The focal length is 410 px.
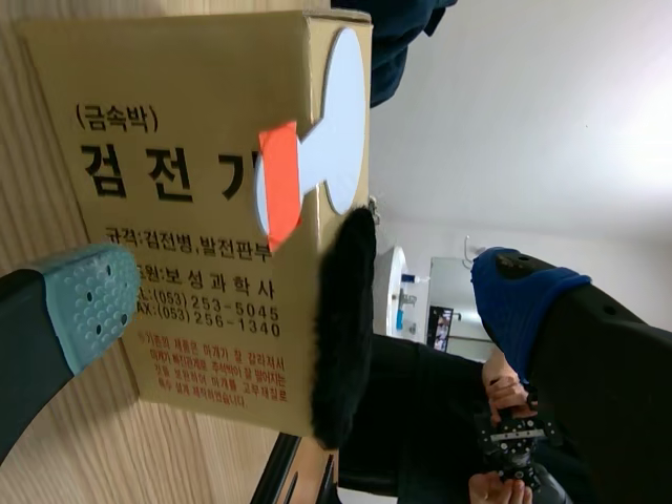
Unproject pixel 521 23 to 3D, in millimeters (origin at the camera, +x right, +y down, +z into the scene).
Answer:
(495, -626, 1120)

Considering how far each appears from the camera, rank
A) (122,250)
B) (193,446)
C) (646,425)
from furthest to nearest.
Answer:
(193,446), (122,250), (646,425)

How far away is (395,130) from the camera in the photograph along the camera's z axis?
5.625 feet

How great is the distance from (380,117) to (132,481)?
1.59 meters

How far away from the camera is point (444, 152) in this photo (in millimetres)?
1804

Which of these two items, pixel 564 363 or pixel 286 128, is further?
pixel 286 128

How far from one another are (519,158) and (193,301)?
180.8 cm

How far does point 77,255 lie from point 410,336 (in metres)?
2.52

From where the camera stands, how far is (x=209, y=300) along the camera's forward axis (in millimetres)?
167

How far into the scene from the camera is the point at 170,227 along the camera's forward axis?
155mm

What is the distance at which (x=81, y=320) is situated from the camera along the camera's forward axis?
87 millimetres

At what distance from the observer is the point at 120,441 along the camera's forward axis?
0.21m

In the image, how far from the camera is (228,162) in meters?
0.14

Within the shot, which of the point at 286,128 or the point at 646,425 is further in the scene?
the point at 286,128

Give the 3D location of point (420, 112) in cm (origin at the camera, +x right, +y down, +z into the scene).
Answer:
(30.1, -52.8, 157.7)

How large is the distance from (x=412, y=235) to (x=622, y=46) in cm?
160.1

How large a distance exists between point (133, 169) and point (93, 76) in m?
0.03

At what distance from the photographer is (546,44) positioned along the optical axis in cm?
117.1

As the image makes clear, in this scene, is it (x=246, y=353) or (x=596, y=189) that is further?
(x=596, y=189)

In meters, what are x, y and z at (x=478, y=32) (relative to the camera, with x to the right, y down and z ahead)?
(0.394, -0.631, 1.176)

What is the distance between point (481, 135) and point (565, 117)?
30.8cm

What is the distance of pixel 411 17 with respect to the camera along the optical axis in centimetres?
54.7

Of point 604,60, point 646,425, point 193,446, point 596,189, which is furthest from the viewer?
point 596,189
